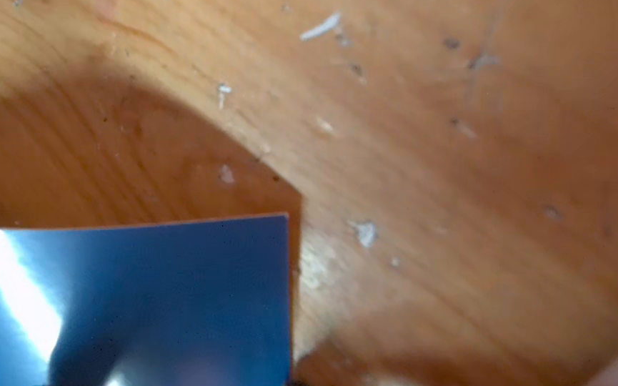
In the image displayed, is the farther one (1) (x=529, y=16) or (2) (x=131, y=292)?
(2) (x=131, y=292)

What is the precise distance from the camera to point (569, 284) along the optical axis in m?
0.080

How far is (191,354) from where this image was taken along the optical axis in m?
0.098

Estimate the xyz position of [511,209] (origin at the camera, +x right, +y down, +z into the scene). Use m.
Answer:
(0.027, 0.002, 0.080)

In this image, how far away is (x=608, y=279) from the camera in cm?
7.8

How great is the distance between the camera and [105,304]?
0.095 meters

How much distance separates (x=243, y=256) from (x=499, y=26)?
2.10 inches

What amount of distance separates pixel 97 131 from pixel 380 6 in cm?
6.8

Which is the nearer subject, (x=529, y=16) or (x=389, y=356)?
(x=529, y=16)

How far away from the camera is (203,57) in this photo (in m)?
0.091

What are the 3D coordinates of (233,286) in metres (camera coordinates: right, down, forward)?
(-0.015, 0.017, 0.094)

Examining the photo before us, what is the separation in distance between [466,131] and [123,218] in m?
0.075

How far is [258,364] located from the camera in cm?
9.9

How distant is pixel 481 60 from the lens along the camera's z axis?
0.076 m

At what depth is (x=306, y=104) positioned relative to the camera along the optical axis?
8.7 centimetres

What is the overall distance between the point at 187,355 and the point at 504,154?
0.216ft

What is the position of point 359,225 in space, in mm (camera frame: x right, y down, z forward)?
(7, 5, 89)

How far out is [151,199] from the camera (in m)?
0.105

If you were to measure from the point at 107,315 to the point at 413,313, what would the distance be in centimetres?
5.8
